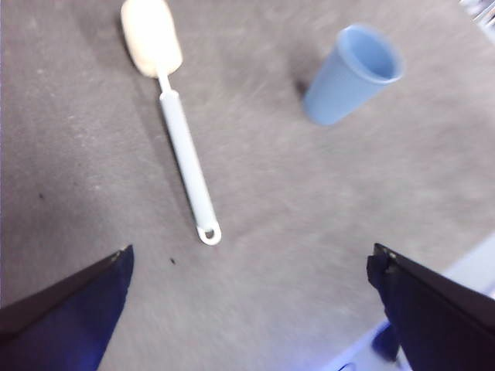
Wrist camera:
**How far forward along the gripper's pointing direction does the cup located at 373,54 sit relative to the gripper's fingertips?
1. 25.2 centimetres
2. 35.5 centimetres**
2.

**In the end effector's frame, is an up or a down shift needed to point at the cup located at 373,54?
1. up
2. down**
1.

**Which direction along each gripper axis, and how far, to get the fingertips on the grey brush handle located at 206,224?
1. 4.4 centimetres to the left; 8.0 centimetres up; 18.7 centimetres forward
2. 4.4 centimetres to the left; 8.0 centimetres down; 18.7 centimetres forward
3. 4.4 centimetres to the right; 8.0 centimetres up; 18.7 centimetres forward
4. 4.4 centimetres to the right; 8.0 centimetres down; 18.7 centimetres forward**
2.

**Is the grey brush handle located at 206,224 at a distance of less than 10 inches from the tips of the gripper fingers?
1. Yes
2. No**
1.

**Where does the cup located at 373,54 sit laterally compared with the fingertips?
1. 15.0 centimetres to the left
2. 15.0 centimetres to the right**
2.

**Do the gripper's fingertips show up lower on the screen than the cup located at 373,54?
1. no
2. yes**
2.

